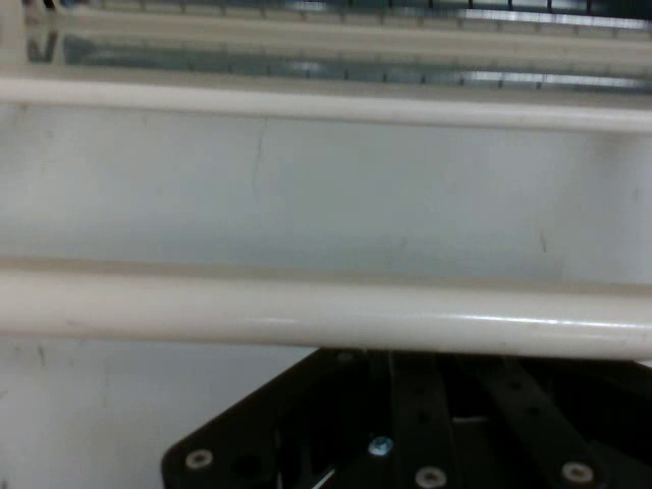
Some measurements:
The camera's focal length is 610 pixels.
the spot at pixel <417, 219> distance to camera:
29.5 cm
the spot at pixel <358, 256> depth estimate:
29.4 cm
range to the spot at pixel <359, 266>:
29.2 cm
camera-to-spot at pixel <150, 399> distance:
27.1 cm
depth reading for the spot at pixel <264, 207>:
30.4 cm
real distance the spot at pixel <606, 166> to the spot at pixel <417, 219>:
9.0 cm
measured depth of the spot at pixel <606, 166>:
28.8 cm
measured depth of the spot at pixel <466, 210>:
28.8 cm
